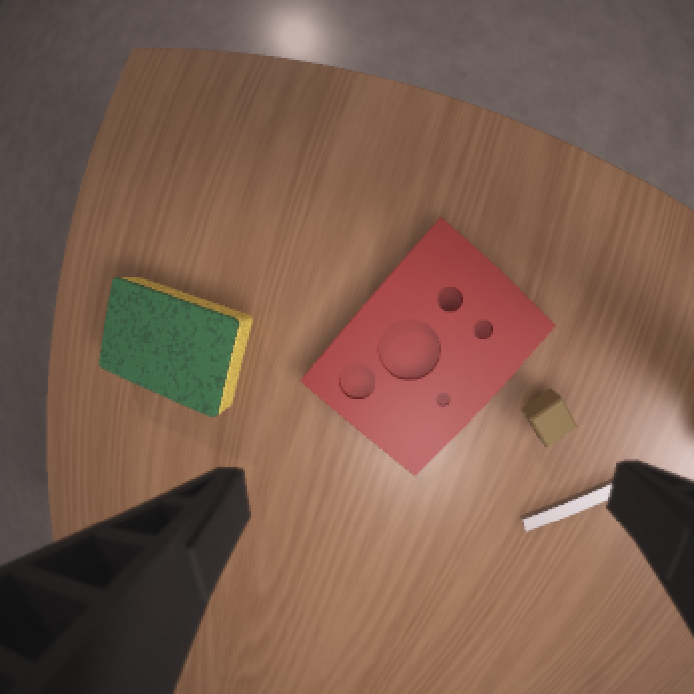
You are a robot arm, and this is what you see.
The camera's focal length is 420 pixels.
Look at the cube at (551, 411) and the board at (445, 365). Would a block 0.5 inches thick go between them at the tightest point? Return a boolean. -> True
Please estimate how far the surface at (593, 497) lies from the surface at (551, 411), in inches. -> 3.8 inches.
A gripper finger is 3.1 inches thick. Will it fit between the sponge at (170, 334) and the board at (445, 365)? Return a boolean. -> False
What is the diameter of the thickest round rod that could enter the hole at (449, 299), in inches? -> 0.6 inches.
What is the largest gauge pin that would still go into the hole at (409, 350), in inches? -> 1.6 inches.
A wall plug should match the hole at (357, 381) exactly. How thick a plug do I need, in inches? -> 1.0 inches.
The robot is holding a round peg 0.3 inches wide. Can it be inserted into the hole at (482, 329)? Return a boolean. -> True
